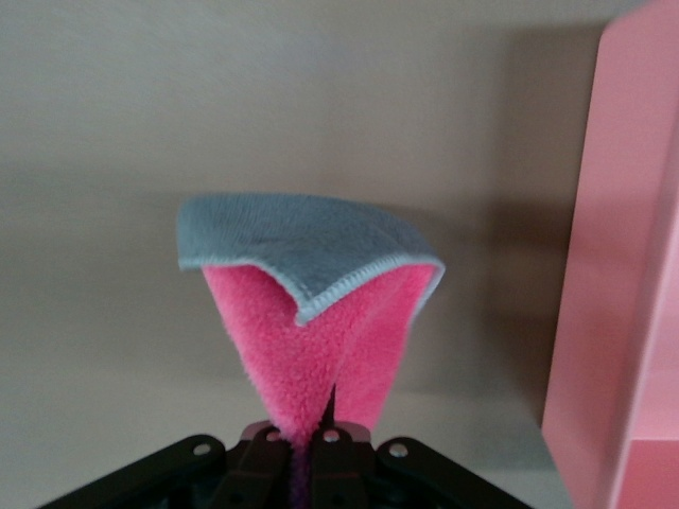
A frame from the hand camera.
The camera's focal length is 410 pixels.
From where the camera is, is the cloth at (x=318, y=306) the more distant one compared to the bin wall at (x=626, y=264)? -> No.
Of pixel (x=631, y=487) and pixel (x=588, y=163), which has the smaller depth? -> Pixel (x=588, y=163).
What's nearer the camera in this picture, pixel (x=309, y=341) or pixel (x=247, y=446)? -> Pixel (x=247, y=446).
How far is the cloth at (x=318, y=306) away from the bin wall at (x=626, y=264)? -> Around 167 mm.
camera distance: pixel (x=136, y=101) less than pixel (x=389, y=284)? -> No.
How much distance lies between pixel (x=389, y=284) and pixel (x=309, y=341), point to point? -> Around 50 mm.
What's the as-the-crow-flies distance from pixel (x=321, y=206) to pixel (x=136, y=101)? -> Around 143 mm.
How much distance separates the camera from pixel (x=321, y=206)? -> Around 244 mm.
